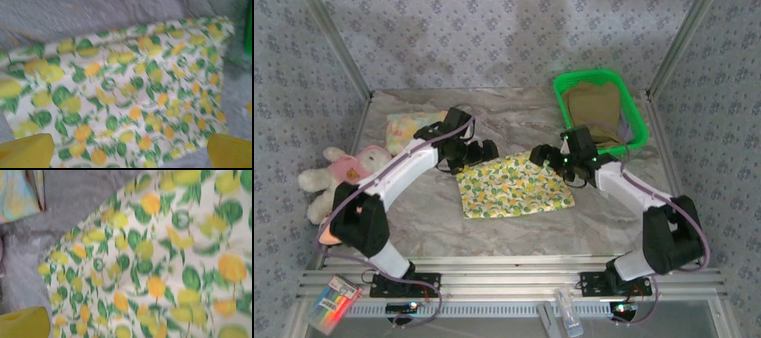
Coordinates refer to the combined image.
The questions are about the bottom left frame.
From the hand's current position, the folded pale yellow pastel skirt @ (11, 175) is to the left.
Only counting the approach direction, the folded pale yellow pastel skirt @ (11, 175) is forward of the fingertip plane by 0.331 m.
